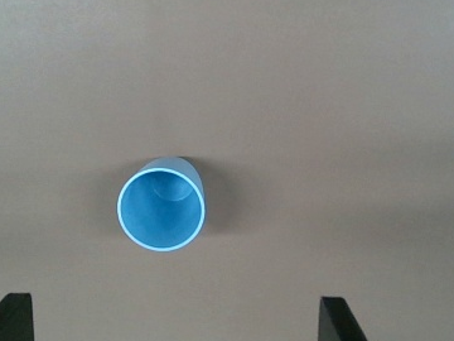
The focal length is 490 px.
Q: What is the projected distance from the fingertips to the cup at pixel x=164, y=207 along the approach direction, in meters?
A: 0.357
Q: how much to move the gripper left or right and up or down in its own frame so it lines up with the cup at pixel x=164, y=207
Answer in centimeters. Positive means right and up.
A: (-3.7, -6.6)
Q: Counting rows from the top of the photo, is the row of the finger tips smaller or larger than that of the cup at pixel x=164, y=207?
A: larger
